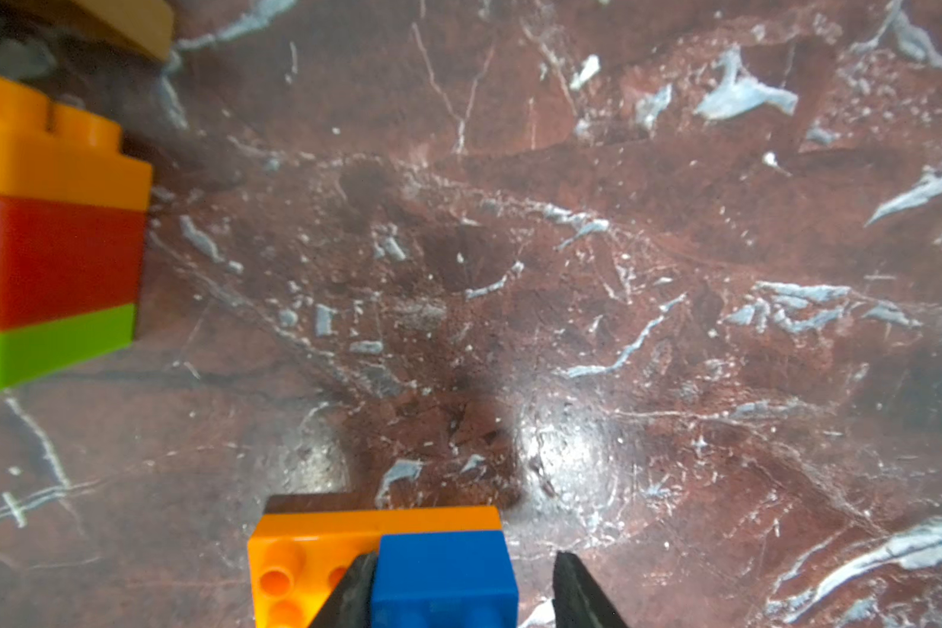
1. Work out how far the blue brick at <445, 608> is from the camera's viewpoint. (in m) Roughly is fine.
Depth: 0.08 metres.
